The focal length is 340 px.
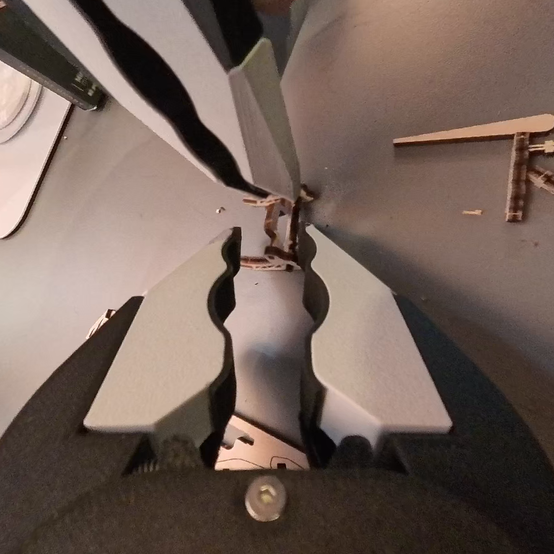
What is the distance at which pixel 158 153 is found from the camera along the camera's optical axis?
203mm

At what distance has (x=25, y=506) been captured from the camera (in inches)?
2.06

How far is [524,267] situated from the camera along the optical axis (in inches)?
4.62

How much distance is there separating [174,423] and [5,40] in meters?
0.24

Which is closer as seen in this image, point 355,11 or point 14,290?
point 355,11

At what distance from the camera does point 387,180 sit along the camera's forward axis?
14.2cm

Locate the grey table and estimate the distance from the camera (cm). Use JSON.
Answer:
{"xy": [476, 35], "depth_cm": 13.6}

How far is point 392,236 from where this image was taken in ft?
0.45

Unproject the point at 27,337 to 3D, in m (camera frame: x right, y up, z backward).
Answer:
(-0.166, -0.039, -0.224)

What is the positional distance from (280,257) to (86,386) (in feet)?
0.30

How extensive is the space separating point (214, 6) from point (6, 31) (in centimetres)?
20.6

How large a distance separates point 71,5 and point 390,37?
5.20 inches

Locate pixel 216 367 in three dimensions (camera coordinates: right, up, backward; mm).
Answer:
(-13, -19, -74)

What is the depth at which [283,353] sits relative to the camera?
148 millimetres

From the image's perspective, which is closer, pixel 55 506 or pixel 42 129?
pixel 55 506

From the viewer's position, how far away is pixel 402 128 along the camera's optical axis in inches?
5.62

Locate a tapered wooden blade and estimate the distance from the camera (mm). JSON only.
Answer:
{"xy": [476, 133], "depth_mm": 126}

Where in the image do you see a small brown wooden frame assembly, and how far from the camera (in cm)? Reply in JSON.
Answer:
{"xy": [280, 235], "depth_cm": 15.5}

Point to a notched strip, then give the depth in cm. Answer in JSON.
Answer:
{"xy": [516, 176], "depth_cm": 11.7}

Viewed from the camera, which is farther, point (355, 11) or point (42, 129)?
point (42, 129)

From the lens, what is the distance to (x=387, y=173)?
0.466 ft

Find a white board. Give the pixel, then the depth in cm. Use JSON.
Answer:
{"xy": [7, 192], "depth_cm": 26.2}
